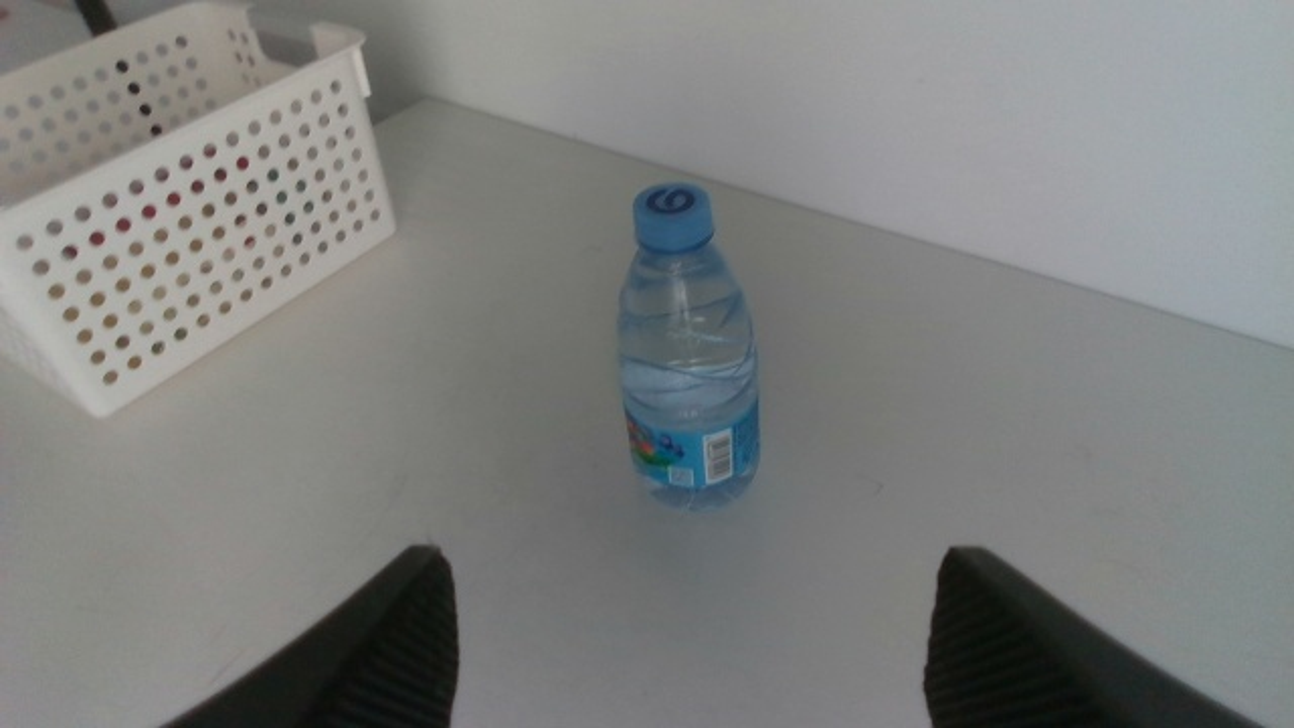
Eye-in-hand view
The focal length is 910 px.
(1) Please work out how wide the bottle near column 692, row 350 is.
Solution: 2.4 inches
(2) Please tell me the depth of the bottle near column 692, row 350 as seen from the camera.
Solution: 14.9 inches
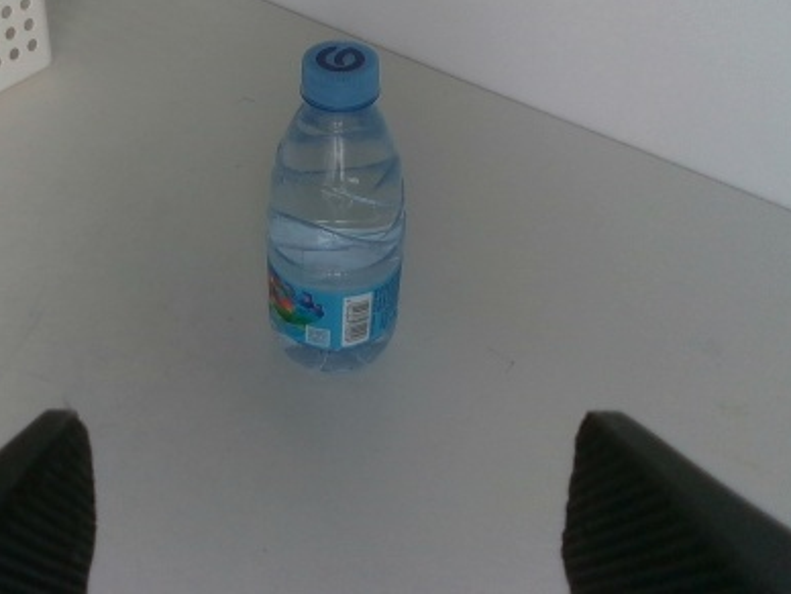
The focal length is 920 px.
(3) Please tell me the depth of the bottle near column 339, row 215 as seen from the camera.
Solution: 15.1 inches
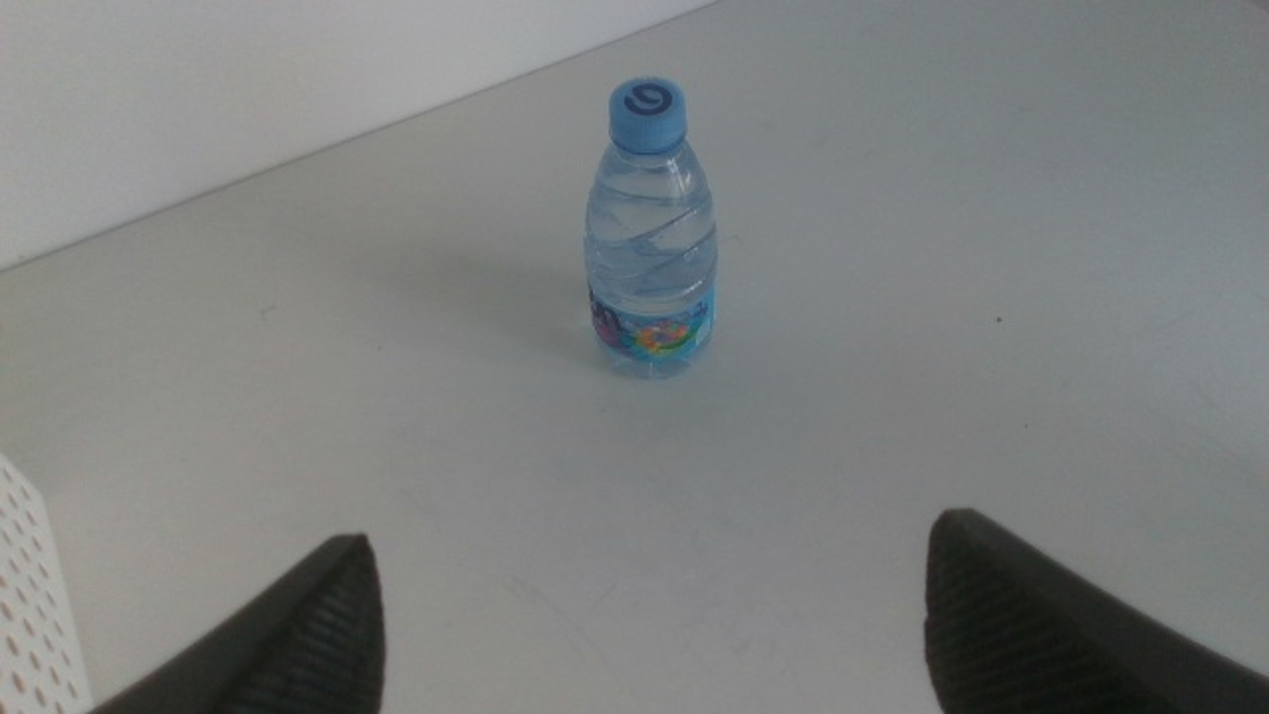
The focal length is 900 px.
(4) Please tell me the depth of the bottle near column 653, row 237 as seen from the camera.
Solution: 15.9 inches
